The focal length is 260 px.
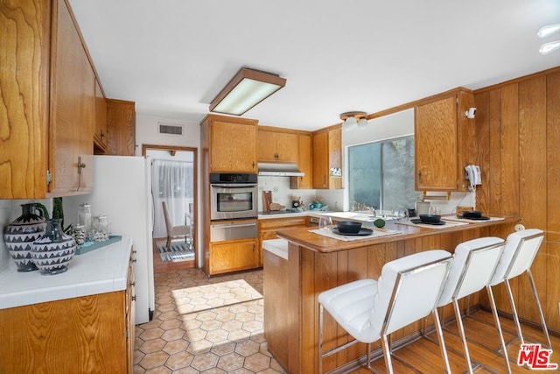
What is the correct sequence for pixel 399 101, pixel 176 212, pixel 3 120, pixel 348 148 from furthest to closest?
pixel 176 212 > pixel 348 148 > pixel 399 101 > pixel 3 120

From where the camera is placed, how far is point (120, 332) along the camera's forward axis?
1.23 m

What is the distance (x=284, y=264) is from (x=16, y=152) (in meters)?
1.53

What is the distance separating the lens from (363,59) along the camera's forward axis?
2094mm

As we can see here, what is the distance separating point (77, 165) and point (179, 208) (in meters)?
5.57

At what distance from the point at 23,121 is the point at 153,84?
1.70m

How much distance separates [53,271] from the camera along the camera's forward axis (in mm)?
1291

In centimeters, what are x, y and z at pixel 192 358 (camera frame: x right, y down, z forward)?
(-69, 136, 203)

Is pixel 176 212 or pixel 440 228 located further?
pixel 176 212

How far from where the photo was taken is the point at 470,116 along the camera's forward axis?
2709mm

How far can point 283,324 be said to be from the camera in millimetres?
1849

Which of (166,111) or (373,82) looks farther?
(166,111)

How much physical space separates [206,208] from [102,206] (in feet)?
5.24

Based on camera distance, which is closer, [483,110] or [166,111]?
[483,110]

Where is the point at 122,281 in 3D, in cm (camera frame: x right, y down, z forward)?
(-77, 46, 125)

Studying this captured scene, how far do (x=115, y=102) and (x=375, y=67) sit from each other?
9.41 ft

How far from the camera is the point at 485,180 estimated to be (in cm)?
276

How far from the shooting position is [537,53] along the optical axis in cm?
203

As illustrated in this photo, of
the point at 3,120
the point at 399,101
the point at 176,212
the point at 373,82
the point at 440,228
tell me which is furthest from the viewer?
the point at 176,212

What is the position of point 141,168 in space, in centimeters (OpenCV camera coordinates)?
(-136, -18, 251)

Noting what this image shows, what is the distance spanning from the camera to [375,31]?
5.58ft

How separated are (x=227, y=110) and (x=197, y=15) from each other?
68.8 inches

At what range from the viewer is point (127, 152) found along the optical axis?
301 cm
